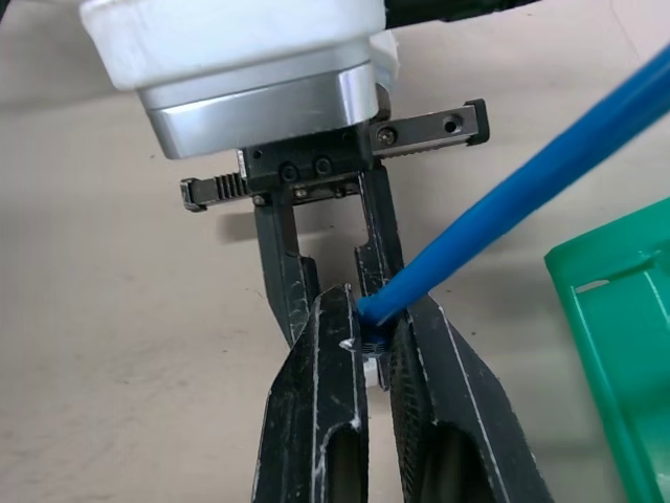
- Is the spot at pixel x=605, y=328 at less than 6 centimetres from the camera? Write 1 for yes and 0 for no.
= 0
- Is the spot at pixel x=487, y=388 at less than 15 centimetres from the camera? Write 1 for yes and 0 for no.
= 1
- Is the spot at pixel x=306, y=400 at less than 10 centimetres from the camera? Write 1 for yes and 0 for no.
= 1
